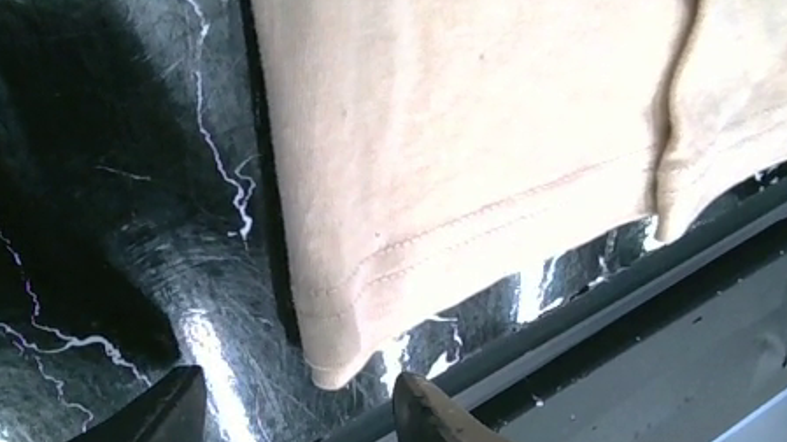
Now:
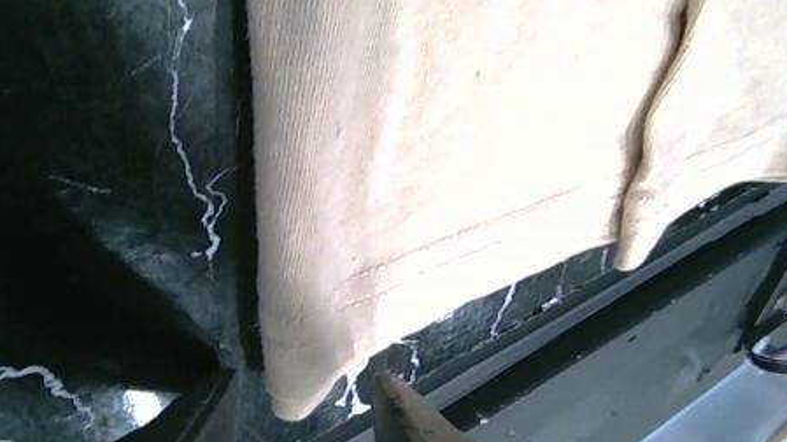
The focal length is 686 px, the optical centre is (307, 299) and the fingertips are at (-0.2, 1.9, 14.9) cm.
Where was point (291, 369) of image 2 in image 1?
[323, 338]
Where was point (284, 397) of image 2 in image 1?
[321, 366]
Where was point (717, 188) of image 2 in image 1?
[774, 160]
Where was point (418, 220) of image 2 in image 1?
[438, 197]
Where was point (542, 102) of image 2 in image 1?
[553, 80]
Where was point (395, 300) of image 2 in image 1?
[423, 274]
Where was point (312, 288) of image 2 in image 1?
[335, 261]
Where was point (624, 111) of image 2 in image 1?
[647, 84]
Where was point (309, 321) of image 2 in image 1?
[335, 293]
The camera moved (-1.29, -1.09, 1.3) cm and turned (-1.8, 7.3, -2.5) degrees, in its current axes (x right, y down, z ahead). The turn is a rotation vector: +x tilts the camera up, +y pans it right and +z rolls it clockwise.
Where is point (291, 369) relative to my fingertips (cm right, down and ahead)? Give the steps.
Same point in image 1: (323, 338)
Lens distortion: small
With the camera's turn undone = (323, 338) rotated by (1.8, -7.3, 2.5) degrees = (234, 315)
Shift in x = 234 - 291 = -57 px
Pixels from centre = 234 - 307 = -73 px
Depth = (focal length * move right - pixels from centre * move ahead) / shift = (686 * (-1.29) - (-73) * 1.3) / (-57) = (-884.94 - (-94.9)) / (-57) = -790.04 / (-57) = 13.9 cm
Right of the camera = (x - centre x) * depth / focal length = (291 - 307) * 13.9 / 686 = -0.3 cm
Down from the camera = (y - centre y) * depth / focal length = (369 - 299) * 13.9 / 686 = 1.4 cm
From the fingertips = (right, down, depth) - fingertips = (-0.3, 1.4, 13.9) - (-0.2, 1.9, 14.9) = (-0.1, -0.5, -1.0) cm
Would closing now pinch that exact spot? maybe
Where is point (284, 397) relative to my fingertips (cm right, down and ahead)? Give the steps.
Same point in image 1: (321, 366)
Lens distortion: small
With the camera's turn undone = (321, 366) rotated by (1.8, -7.3, 2.5) degrees = (231, 343)
Shift in y = 343 - 397 = -54 px
Pixels from centre = 343 - 299 = 44 px
Depth = (focal length * move down - pixels from centre * move ahead) / shift = (686 * (-1.09) - 44 * 1.3) / (-54) = (-747.74 - 57.2) / (-54) = -804.94 / (-54) = 14.9 cm
Right of the camera = (x - centre x) * depth / focal length = (284 - 307) * 14.9 / 686 = -0.5 cm
Down from the camera = (y - centre y) * depth / focal length = (397 - 299) * 14.9 / 686 = 2.1 cm
From the fingertips = (right, down, depth) - fingertips = (-0.5, 2.1, 14.9) - (-0.2, 1.9, 14.9) = (-0.3, 0.2, 0.0) cm
Would closing now pinch that exact spot? yes
